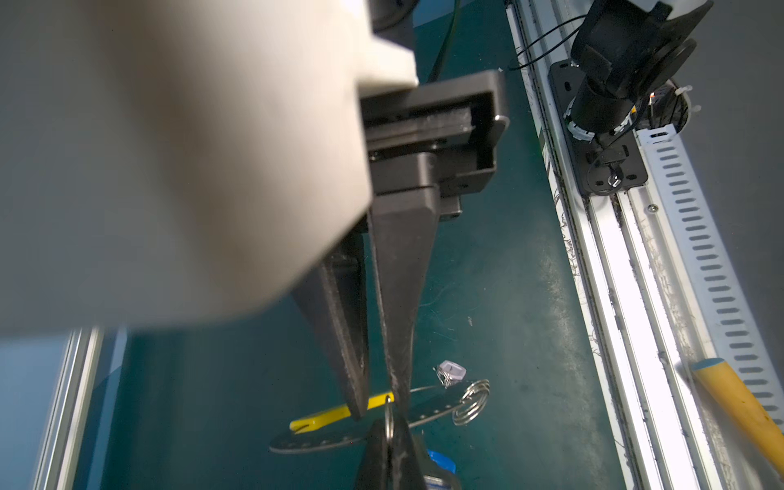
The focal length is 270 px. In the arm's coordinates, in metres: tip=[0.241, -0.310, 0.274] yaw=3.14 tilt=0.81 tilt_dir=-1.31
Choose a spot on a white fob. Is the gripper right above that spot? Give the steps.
White fob: at (453, 370)
Going straight down, the gripper lands at: (443, 374)
Offset right in the picture ≈ 0.012 m
Offset up in the picture ≈ 0.004 m
Picture right, in the arm's axes = (cos(yaw), sin(yaw)) = (cos(3.14), sin(3.14)) = (-1.000, 0.002)
Picture up, in the arm's axes = (-sin(yaw), cos(yaw)) = (-0.002, -1.000)
Move = offset right × picture right + offset up × picture up = 0.012 × (-1.000, 0.002) + 0.004 × (-0.002, -1.000) = (-0.012, -0.004) m
New position = tip + move = (0.241, -0.310) + (-0.012, -0.004) = (0.229, -0.314) m
Length of the move = √((-0.012)² + (-0.004)²) = 0.013 m
Lined up (within 0.02 m)? 0.013 < 0.02, so yes
